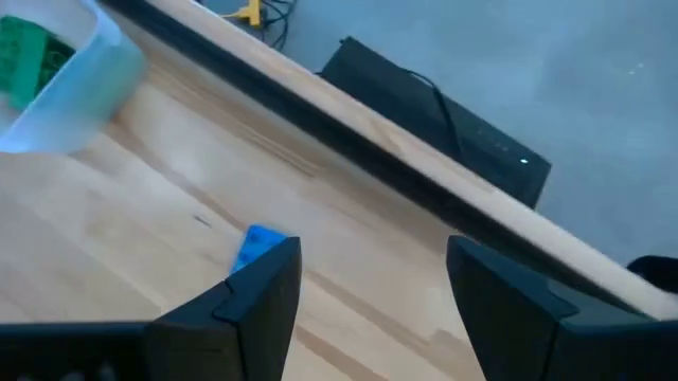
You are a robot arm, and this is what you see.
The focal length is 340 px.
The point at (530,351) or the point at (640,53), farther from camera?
point at (640,53)
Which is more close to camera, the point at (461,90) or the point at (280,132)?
point at (280,132)
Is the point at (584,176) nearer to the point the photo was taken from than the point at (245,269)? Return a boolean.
False
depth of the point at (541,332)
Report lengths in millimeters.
62
